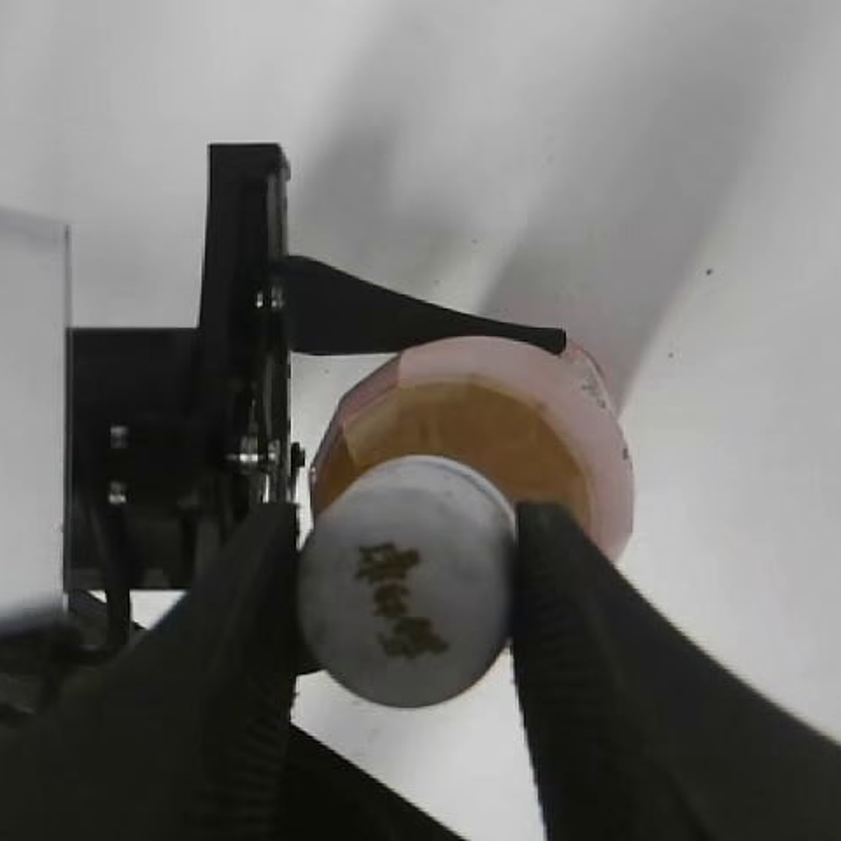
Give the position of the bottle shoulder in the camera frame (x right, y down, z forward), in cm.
(2.3, 0.8, 14.8)
